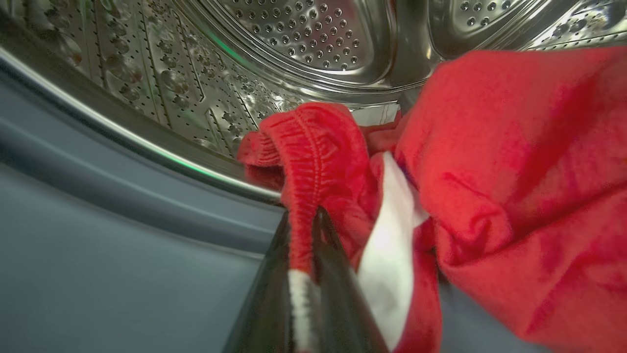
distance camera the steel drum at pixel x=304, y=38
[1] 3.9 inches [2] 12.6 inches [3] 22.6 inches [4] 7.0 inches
2
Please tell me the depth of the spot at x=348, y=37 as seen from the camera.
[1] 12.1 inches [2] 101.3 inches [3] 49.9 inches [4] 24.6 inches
1
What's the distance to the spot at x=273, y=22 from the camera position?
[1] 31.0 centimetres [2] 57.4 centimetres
1
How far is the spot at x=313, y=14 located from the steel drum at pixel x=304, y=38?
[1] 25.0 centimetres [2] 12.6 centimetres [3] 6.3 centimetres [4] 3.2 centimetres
4
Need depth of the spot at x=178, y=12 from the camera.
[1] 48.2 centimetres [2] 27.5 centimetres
2
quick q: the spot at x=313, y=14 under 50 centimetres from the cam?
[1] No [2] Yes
2
